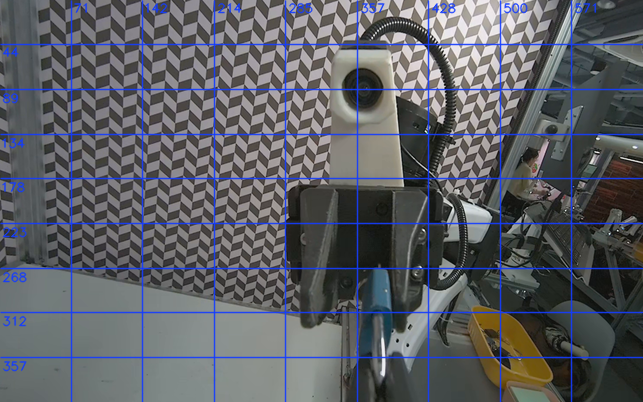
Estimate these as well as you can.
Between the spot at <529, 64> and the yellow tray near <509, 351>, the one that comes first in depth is the spot at <529, 64>.
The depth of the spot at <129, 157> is 0.714 meters.
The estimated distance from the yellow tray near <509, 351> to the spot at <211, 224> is 0.852 meters.
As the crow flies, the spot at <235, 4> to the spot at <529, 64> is 0.635 meters.
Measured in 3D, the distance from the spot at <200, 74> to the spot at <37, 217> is 0.459 meters.
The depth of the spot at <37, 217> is 0.744 meters.
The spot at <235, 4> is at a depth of 0.607 meters.
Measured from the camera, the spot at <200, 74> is 0.651 meters away.
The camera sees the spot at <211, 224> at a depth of 0.756 meters.
